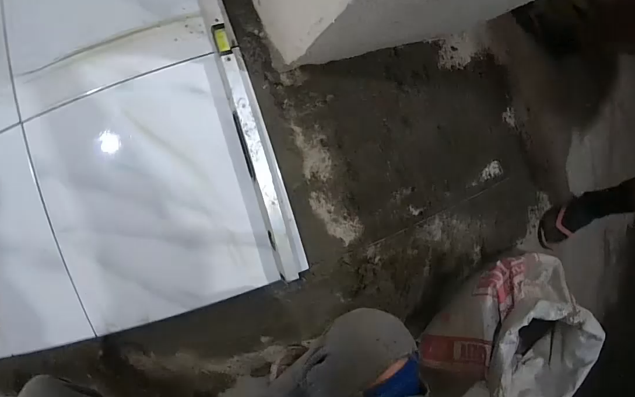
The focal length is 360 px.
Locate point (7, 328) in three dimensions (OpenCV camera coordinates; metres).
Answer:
(-0.554, 0.255, 0.449)

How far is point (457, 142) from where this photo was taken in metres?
0.738

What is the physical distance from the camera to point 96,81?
1.591ft

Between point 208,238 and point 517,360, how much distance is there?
2.424 feet

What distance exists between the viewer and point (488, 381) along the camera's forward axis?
56.1 centimetres

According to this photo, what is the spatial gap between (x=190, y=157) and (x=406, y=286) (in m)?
0.482

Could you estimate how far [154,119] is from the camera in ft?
1.731

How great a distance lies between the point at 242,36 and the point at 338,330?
0.481 meters

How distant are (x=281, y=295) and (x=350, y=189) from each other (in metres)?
0.228

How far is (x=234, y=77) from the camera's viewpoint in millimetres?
515

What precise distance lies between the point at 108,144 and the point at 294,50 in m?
0.330

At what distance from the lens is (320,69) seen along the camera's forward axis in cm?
62.1

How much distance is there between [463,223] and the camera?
76.3cm

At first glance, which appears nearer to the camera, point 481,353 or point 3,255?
point 3,255

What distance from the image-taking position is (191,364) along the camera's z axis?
23.43 inches

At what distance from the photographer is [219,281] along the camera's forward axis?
589 mm

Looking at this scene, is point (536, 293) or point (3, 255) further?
point (536, 293)

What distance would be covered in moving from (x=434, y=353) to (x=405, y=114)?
491mm

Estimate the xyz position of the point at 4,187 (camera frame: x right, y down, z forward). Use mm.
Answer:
(-526, -16, 443)

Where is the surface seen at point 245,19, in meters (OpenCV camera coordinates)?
(-0.113, -0.307, 0.556)
